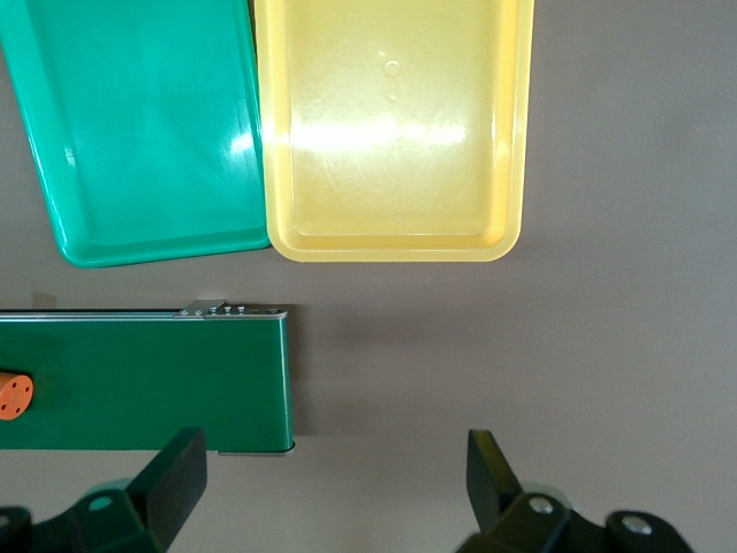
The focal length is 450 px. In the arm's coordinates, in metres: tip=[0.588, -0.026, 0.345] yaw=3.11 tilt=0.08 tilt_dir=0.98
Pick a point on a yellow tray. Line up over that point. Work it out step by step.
Yellow tray: at (392, 127)
Spot straight below the gripper: (372, 274)
Error right in the image ≈ 0.023 m
Error up in the image ≈ 0.159 m
Image right, in the arm's axes = (cos(yaw), sin(yaw)) = (cos(3.11), sin(3.11)) = (-1.000, 0.032)
Image up, in the arm's axes = (-sin(yaw), cos(yaw)) = (-0.032, -1.000)
Move = error right · image right + error up · image up = 0.023 · (-1.000, 0.032) + 0.159 · (-0.032, -1.000) = (-0.028, -0.158) m
Goal = tip + move = (0.588, -0.026) + (-0.028, -0.158) = (0.560, -0.184) m
Distance to move = √((-0.028)² + (-0.158)²) = 0.160 m
Lined up to begin with (within 0.02 m)? 0.160 ≥ 0.02, so no
